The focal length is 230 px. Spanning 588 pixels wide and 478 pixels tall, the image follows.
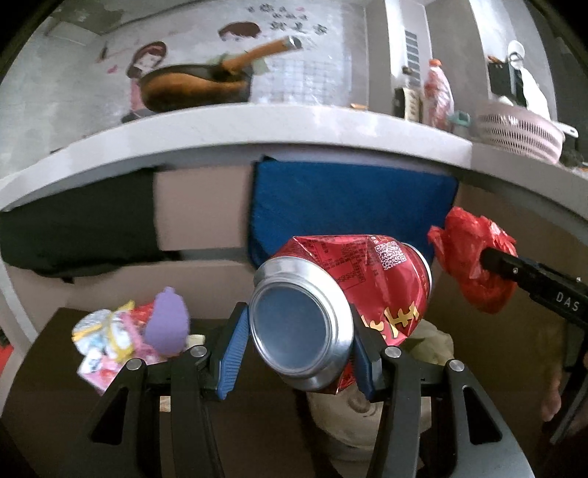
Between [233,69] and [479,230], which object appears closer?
[479,230]

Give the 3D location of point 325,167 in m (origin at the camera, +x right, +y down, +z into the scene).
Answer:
(0.043, -0.115, 0.306)

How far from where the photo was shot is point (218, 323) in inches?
15.32

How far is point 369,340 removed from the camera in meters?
0.084

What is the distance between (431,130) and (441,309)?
1.266ft

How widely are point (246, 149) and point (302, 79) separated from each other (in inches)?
25.61

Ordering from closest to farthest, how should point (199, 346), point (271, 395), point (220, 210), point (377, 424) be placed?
point (199, 346) < point (377, 424) < point (271, 395) < point (220, 210)

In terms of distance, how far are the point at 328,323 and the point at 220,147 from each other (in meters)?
0.282

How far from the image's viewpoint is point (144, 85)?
1.115 ft

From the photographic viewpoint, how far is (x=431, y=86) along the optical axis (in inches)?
16.84

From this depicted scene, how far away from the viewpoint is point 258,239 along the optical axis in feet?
1.093

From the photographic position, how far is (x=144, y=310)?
1.004 feet

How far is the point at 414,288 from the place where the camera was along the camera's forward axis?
0.116m

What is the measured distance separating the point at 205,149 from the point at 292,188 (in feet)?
0.450

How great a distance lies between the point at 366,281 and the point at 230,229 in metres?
0.258

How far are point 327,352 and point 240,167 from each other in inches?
10.83

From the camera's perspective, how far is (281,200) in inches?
12.47

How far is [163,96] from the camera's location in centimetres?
35.8

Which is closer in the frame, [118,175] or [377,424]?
[377,424]

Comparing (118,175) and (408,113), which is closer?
(118,175)

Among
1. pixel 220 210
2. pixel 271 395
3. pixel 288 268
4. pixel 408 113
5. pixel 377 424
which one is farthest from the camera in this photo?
pixel 408 113

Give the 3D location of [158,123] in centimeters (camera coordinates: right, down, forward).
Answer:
(-17.8, -16.4, 22.4)

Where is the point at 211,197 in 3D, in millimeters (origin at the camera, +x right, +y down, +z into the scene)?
(-120, -74, 307)
